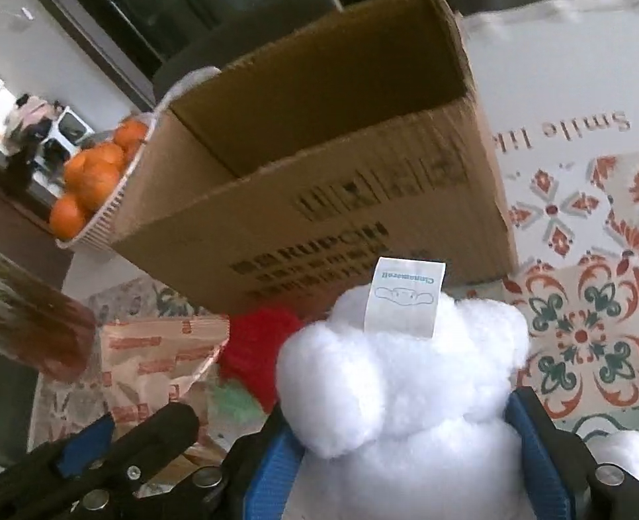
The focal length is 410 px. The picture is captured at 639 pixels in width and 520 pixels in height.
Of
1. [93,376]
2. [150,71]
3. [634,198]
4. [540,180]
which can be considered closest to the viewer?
[634,198]

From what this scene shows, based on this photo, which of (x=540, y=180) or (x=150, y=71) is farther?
(x=150, y=71)

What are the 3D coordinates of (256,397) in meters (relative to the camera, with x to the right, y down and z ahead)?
(-0.044, 0.090, 0.260)

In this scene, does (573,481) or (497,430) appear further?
(497,430)

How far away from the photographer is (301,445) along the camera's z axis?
10.3 cm

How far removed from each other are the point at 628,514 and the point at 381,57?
0.976 feet

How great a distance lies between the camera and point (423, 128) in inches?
6.01

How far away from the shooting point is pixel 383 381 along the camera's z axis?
94mm

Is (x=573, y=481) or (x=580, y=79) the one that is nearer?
(x=573, y=481)

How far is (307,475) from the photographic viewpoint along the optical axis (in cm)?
10.2

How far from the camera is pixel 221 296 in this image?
0.29 metres

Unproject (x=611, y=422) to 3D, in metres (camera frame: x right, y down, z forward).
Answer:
(0.161, 0.092, 0.173)

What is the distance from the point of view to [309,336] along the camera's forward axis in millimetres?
101

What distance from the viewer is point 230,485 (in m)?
0.08

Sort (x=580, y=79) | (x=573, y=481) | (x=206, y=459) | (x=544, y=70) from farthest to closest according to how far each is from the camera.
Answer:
(x=544, y=70)
(x=580, y=79)
(x=206, y=459)
(x=573, y=481)

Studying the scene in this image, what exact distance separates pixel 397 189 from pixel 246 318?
13.9 centimetres

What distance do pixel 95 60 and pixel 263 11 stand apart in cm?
133.4

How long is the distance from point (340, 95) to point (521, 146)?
154 mm

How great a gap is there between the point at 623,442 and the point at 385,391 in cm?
6.7

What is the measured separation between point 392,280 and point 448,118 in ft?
0.27

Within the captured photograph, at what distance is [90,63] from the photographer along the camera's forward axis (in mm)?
1406

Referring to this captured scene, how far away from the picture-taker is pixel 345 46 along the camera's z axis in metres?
0.27

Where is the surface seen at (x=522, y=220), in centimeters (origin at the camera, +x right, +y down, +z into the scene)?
(14.5, -3.1, 26.8)
